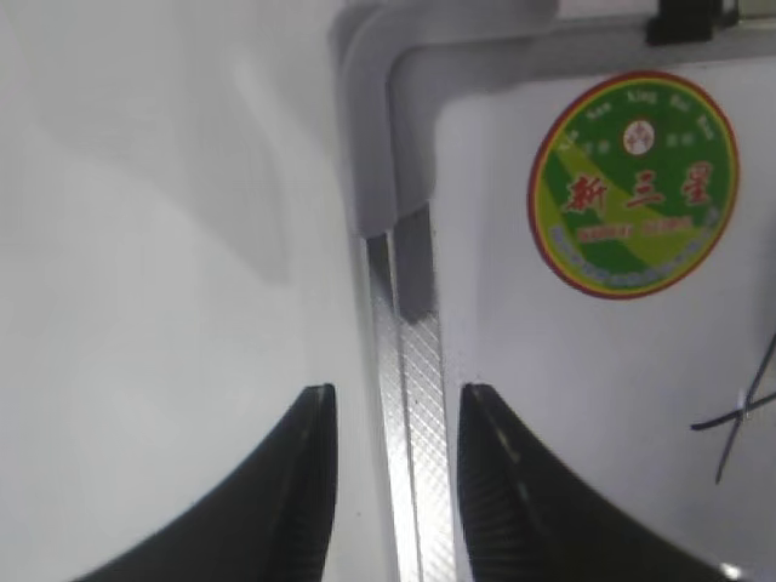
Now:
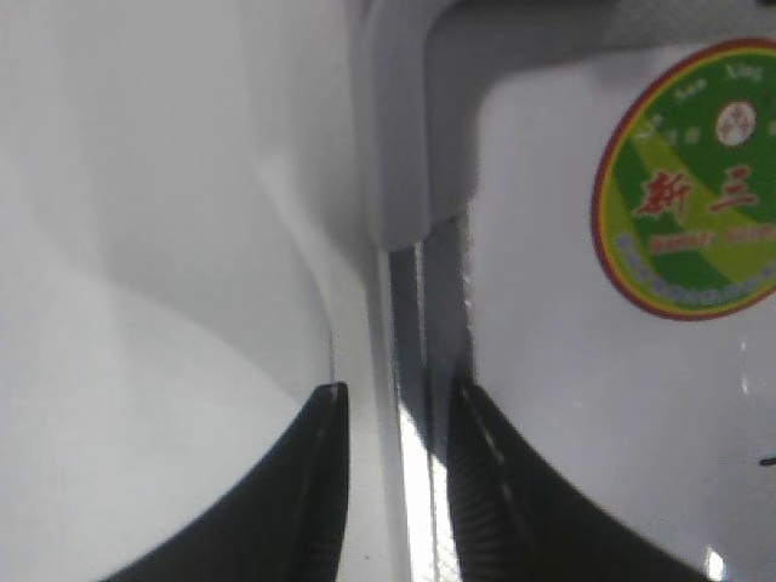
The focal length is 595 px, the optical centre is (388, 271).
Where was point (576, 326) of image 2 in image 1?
[523, 304]
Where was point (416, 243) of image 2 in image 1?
[387, 231]
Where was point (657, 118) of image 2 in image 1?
[574, 133]
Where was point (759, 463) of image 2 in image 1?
[691, 427]
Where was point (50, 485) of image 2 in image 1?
[90, 442]
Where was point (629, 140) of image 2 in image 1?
[554, 150]
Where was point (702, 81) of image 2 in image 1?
[608, 104]
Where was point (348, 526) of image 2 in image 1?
[339, 483]
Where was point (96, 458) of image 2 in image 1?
[129, 418]
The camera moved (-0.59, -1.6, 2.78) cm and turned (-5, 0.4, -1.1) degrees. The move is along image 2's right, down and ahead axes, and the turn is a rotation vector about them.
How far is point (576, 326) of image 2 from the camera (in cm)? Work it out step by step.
Same point in image 1: (523, 304)
Lens distortion: small
With the camera's turn undone = (523, 304) rotated by (5, -0.4, 1.1) degrees = (518, 255)
Shift in y = 255 - 326 = -71 px
Pixels from centre = 255 - 271 = -16 px
Depth = (focal length × move down - pixels from centre × move ahead) / shift = (595 × (-1.6) - (-16) × 2.78) / (-71) = (-952 - (-44.48)) / (-71) = -907.52 / (-71) = 12.8 cm
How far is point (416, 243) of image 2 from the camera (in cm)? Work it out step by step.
Same point in image 1: (387, 231)
Lens distortion: small
With the camera's turn undone = (387, 231) rotated by (5, -0.4, 1.1) degrees = (384, 178)
Shift in y = 178 - 243 = -65 px
Pixels from centre = 178 - 271 = -93 px
Depth = (focal length × move down - pixels from centre × move ahead) / shift = (595 × (-1.6) - (-93) × 2.78) / (-65) = (-952 - (-258.54)) / (-65) = -693.46 / (-65) = 10.7 cm
